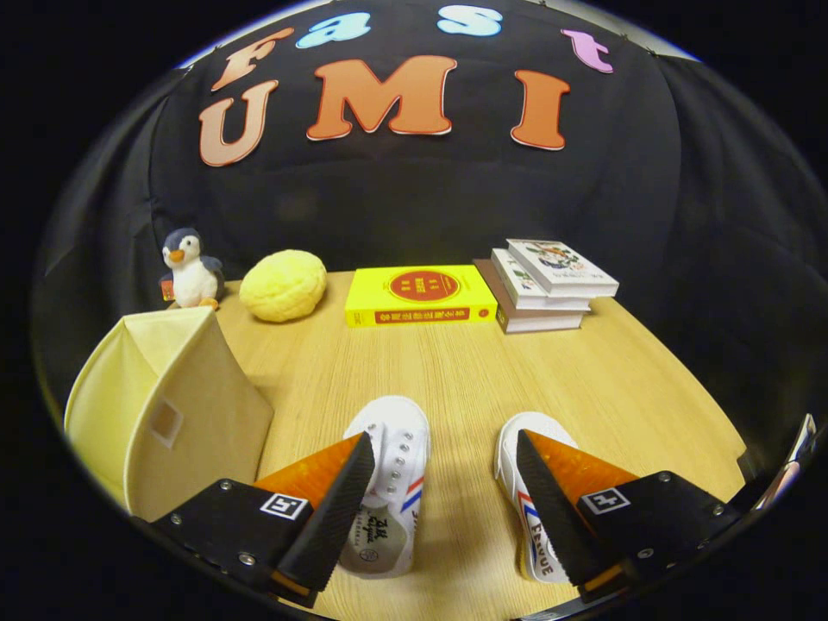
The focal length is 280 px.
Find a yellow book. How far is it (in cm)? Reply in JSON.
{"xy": [427, 294], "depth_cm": 50.3}
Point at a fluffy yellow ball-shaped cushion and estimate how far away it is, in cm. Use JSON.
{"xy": [281, 291], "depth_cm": 42.5}
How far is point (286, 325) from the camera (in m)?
0.462
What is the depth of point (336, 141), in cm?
53.0
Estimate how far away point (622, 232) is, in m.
0.709
